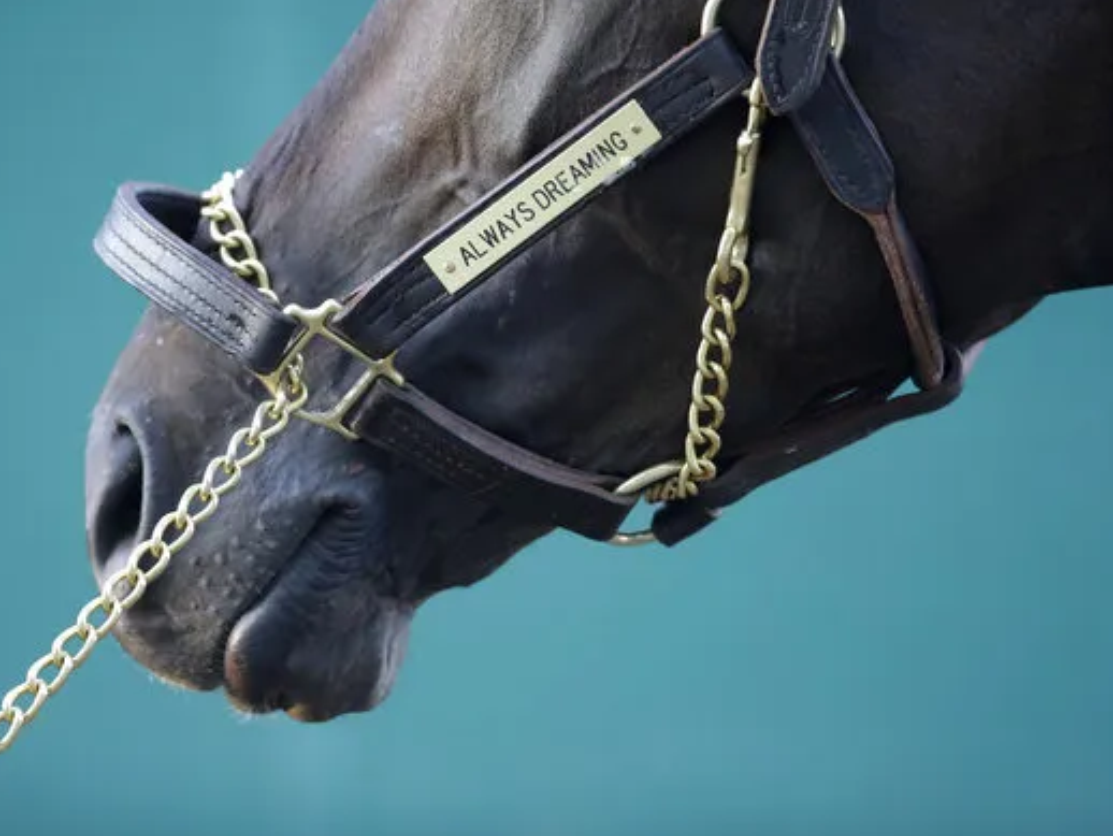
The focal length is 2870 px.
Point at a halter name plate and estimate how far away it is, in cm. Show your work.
Pixel: (542, 196)
Endpoints: (437, 278), (647, 117)
Apparent size = sqrt((647 - 437)^2 + (278 - 117)^2) = 265 px
True size ≈ 11.5 cm
Depth = focal length * true size / apparent size = 2870 * 11.5 / 265 = 124.5 cm
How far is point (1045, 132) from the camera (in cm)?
122.3
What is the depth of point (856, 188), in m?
1.220
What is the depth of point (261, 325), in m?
1.292
